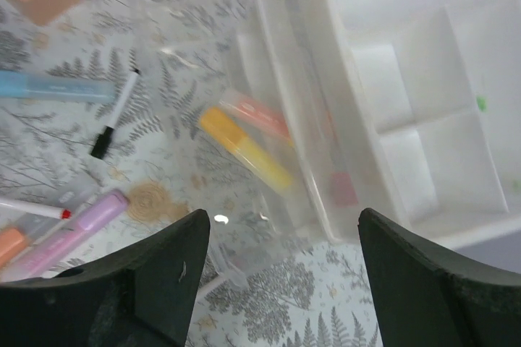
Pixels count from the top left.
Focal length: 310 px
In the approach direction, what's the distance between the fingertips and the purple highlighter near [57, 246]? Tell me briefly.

Approximately 5.4 centimeters.

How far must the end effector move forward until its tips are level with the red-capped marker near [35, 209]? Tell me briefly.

7.4 centimeters forward.

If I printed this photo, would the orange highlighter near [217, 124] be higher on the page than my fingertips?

Yes.

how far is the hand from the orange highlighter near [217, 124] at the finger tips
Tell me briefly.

I estimate 15.7 centimeters.

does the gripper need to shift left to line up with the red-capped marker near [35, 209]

Yes.

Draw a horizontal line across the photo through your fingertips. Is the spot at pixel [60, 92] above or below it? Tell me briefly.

The spot at pixel [60, 92] appears above the fingertips in the photo.

